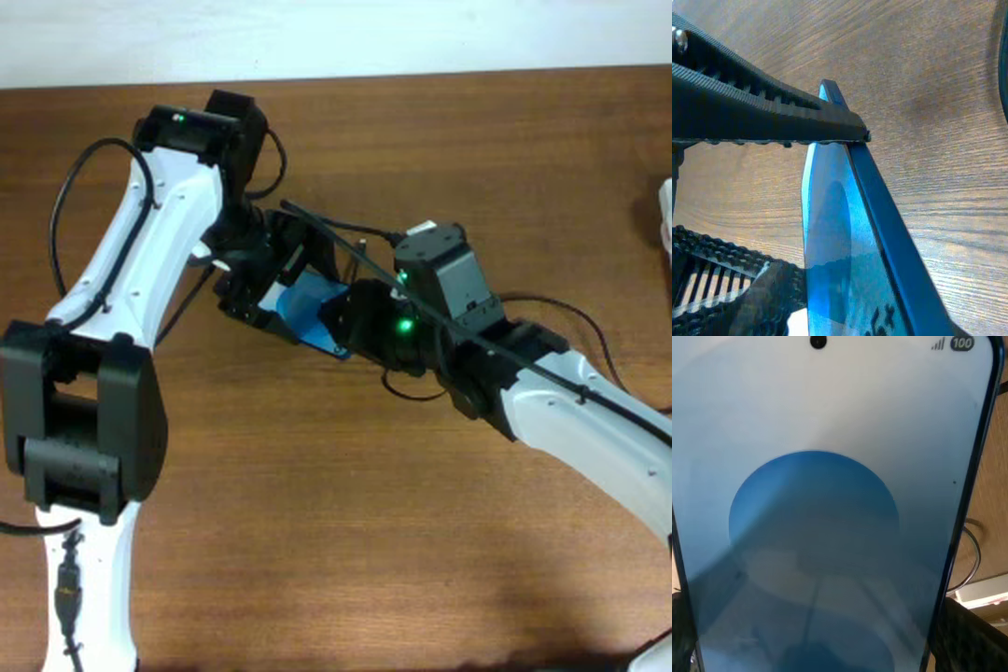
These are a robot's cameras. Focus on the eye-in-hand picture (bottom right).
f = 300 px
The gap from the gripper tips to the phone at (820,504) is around 4.0 centimeters.
